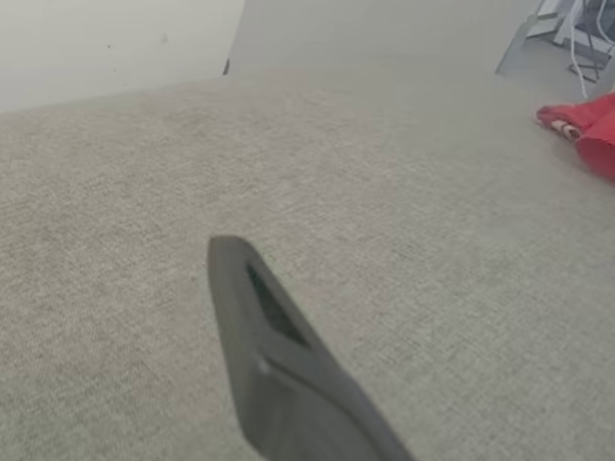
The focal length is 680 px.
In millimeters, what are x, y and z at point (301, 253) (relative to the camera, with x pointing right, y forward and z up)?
(-2, 252, -8)

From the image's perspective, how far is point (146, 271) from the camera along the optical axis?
21.5cm

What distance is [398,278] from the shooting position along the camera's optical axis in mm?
259

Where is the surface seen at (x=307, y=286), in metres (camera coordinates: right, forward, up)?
(-0.001, 0.236, -0.018)

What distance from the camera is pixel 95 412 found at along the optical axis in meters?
0.167

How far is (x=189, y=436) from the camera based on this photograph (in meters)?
0.172

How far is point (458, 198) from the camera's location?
13.06 inches

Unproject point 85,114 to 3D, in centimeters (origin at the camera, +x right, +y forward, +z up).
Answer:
(-9.8, 29.7, 5.2)

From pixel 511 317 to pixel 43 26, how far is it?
0.371 m

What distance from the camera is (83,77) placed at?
52.9 cm

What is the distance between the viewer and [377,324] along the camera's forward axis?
0.768 feet

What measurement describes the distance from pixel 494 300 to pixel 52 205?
0.157 metres

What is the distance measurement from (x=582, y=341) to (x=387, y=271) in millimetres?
66

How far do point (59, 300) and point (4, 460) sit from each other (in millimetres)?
54

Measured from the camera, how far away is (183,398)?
0.180 metres

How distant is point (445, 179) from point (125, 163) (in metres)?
0.151

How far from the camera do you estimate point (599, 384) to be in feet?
0.827

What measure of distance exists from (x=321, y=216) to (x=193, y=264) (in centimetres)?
6.7

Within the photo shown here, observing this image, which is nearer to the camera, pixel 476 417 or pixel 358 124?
pixel 476 417
